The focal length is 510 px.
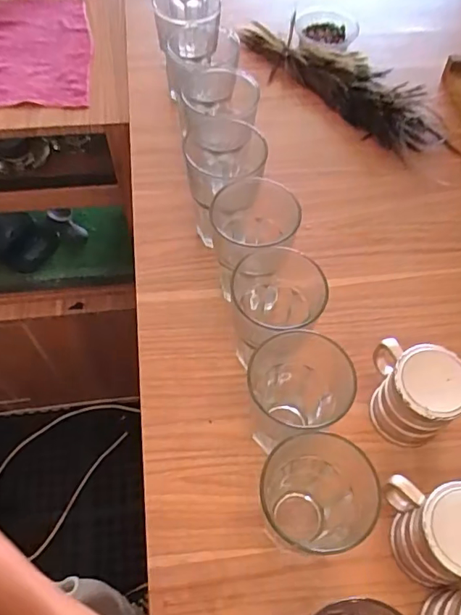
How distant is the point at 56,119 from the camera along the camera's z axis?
2.777 feet

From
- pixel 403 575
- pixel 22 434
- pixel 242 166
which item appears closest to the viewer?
pixel 403 575

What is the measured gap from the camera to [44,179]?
95.7 centimetres

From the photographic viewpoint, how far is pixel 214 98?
696 millimetres

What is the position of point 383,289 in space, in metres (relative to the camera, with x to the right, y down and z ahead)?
(0.187, -0.021, 0.616)

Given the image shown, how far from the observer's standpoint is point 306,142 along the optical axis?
74.9cm

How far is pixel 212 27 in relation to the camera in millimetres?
699

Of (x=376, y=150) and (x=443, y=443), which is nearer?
(x=443, y=443)

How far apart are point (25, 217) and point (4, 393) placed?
58.5 cm

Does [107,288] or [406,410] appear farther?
[107,288]

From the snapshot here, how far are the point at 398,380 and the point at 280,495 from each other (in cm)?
15.7

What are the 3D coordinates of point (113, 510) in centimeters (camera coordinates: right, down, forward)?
(-30.9, 53.8, 131.7)

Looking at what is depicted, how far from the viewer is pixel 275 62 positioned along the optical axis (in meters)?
0.821

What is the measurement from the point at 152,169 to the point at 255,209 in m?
0.219

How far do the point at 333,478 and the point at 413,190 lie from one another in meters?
0.426

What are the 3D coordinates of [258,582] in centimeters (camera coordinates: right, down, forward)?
(2.5, 24.6, 43.7)

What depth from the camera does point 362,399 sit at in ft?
1.748

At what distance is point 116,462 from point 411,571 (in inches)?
43.69

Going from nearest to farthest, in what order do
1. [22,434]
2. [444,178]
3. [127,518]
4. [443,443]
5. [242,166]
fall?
1. [443,443]
2. [242,166]
3. [444,178]
4. [127,518]
5. [22,434]

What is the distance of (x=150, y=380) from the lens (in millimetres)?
545

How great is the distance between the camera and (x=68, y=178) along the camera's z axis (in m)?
0.970

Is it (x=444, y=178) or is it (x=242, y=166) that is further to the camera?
(x=444, y=178)

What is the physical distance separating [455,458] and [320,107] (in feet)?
1.766
